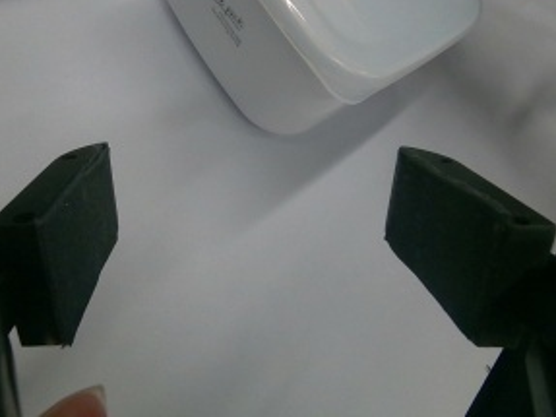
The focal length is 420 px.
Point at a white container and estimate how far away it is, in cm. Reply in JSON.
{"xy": [310, 24], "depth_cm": 14.3}
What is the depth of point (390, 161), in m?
0.232
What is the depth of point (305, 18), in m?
0.143
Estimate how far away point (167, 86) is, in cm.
18.8
